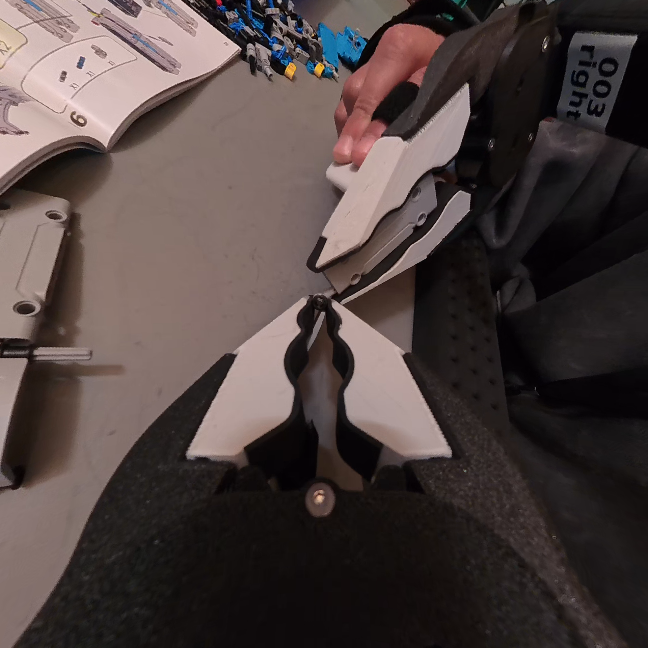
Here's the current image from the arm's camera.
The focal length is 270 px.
Question: So is pixel (x=275, y=255) further from the camera than 0.1 meters, would you say? (yes/no)
Answer: yes

Question: From this vantage point, how far off is pixel (x=474, y=456) (meters)? A rough figure will do.
Answer: I'd say 0.06 meters.

Question: Which is at a greater distance from the camera, pixel (x=560, y=464) or pixel (x=441, y=417)?
Answer: Pixel (x=560, y=464) is the farther one.

Question: Taking pixel (x=416, y=400) as the reference, how far behind it is pixel (x=622, y=382) in depth (meters)? A rough figure will do.
Answer: About 0.14 meters.

Question: what depth is pixel (x=18, y=582) at
[meters] A rough figure will do.
Answer: Somewhere near 0.09 meters.

Question: Measure how far pixel (x=416, y=400) and pixel (x=560, y=464) are from each other. [meters] A rough figure will do.
Answer: Approximately 0.24 meters.

